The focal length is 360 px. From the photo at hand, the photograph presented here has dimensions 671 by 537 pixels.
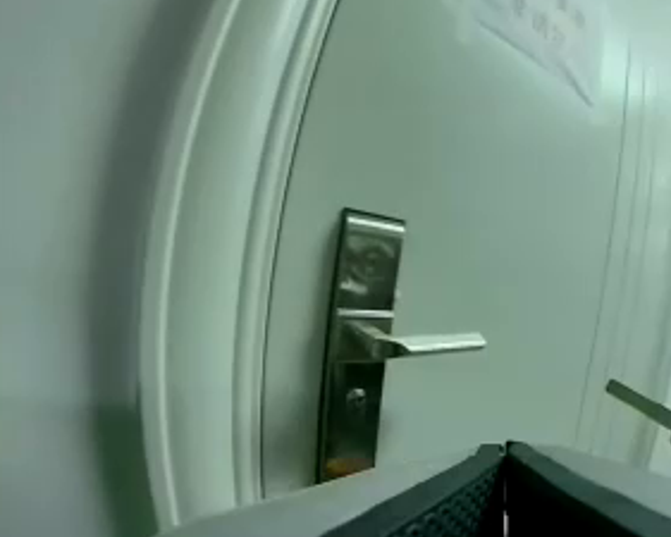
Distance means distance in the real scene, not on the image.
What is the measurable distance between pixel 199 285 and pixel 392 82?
28.1cm

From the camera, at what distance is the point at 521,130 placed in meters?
0.440

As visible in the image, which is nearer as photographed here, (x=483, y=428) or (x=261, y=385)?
(x=261, y=385)

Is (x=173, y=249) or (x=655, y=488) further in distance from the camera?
(x=173, y=249)

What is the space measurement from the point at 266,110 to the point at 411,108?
0.530 feet

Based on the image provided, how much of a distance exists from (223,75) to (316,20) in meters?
0.116

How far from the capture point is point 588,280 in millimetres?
522

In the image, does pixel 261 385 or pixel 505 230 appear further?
pixel 505 230

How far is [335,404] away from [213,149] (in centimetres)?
27.0

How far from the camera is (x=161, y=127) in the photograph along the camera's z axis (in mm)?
299

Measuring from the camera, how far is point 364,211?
1.263 ft

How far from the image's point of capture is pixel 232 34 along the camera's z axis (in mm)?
299

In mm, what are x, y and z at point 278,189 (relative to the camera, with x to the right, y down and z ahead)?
(-55, -73, 353)

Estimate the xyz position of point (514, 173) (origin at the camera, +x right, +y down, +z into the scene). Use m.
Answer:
(0.238, -0.136, 0.444)

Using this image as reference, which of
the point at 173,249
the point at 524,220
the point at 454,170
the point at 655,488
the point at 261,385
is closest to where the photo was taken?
the point at 655,488

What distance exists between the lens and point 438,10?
0.379m

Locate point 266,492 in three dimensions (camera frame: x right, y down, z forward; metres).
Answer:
(-0.089, 0.237, 0.377)

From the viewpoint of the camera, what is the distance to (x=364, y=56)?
36.4 cm

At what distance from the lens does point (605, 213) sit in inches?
20.54

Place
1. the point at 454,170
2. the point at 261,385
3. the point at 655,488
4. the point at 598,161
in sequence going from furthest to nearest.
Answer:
the point at 598,161, the point at 454,170, the point at 261,385, the point at 655,488

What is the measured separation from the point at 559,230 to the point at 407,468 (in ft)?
1.718

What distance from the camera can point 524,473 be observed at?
3.19 inches

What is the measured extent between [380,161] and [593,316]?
48.9 cm
